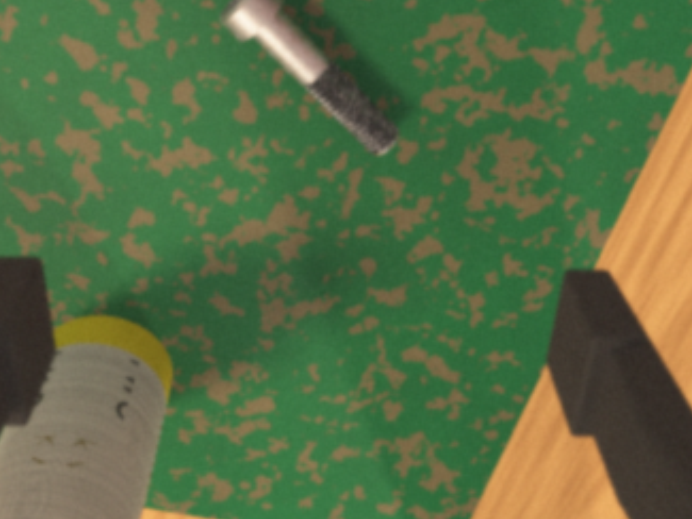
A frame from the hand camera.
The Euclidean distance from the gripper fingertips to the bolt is 12 centimetres.
